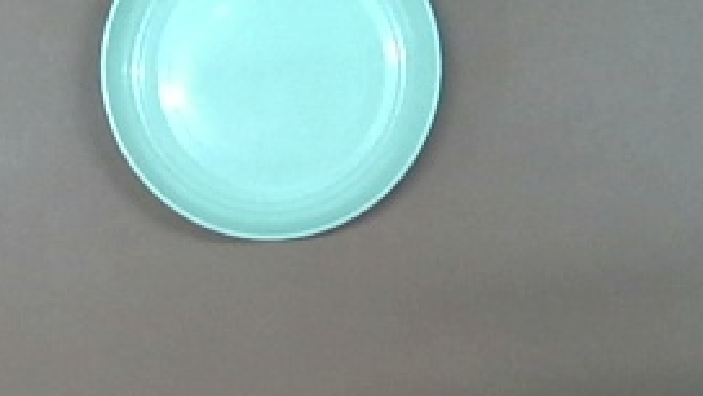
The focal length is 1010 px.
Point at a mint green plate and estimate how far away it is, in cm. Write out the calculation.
Pixel: (272, 45)
Edge pixels: (102, 67), (440, 67)
Span in the image = 440 - 102 = 338 px
True span ≈ 19.9 cm
Depth = focal length × true span / span in the image = 1010 × 19.9 / 338 = 59.5 cm
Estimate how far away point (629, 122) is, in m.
0.614
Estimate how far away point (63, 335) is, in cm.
63.0
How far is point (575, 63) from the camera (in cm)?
61.0
